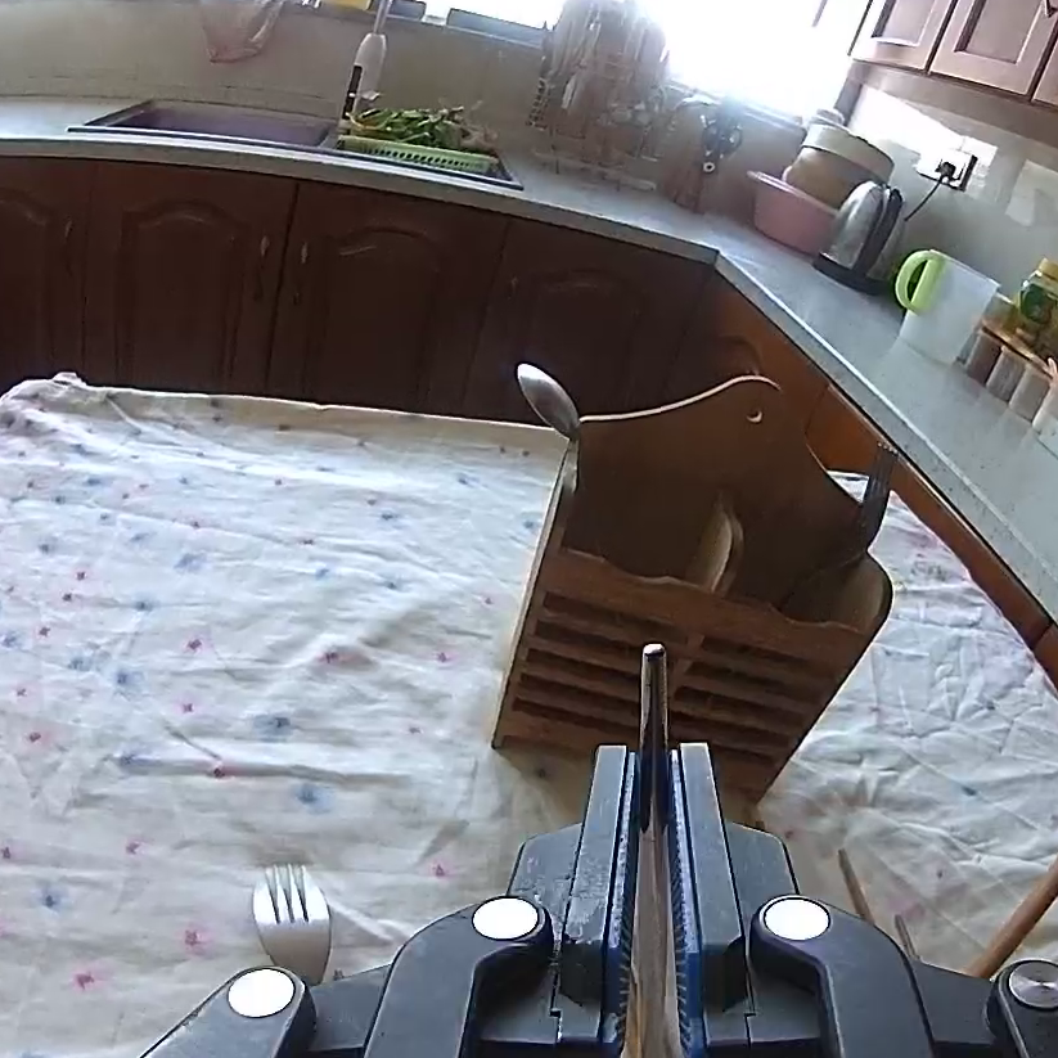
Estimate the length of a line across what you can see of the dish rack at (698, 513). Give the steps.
Real span ≈ 14.7 cm
Opposite edges: (539, 540), (882, 622)
Span in pixels = √((882 − 539)² + (622 − 540)²) = 353 px
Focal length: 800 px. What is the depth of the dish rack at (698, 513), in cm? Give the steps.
Depth = focal length × real span ÷ span in pixels = 800 × 14.7 ÷ 353 = 33.3 cm
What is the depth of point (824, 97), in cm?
181.2
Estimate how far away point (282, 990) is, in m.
0.060
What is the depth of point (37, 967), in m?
0.192
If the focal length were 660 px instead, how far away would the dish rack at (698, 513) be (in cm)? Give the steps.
Depth = focal length × real span ÷ span in pixels = 660 × 14.7 ÷ 353 = 27.5 cm
